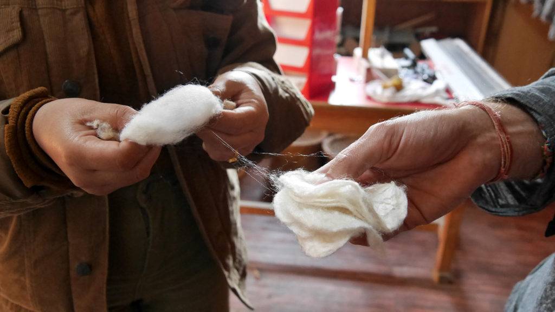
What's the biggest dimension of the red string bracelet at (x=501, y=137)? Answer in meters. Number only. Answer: 0.070
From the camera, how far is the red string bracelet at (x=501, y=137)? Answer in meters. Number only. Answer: 0.436
